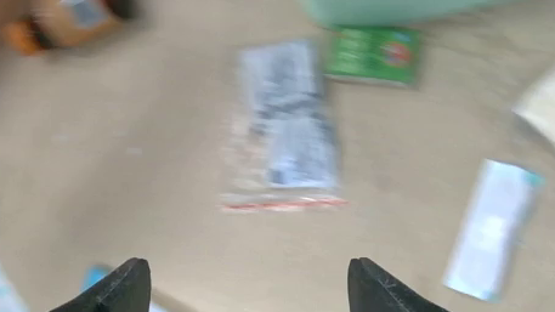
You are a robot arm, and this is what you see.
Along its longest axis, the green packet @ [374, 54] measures 5.8 cm.
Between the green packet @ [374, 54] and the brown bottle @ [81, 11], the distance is 21.7 cm.
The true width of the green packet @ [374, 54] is 3.5 cm.
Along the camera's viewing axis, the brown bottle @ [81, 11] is 39.0 cm out.
